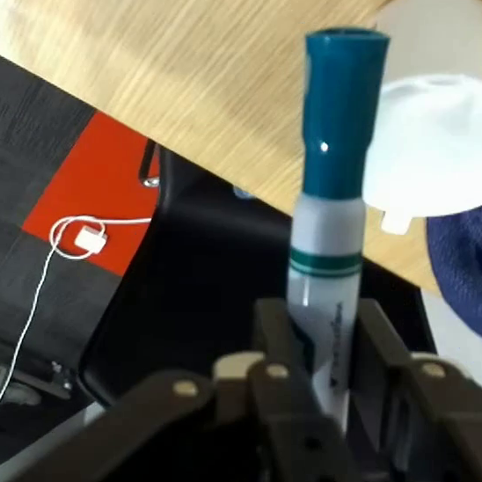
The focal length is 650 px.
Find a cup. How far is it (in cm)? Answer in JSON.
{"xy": [451, 130], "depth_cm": 30.4}
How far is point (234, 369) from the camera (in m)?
0.138
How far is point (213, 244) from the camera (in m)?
0.912
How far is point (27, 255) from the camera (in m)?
1.949
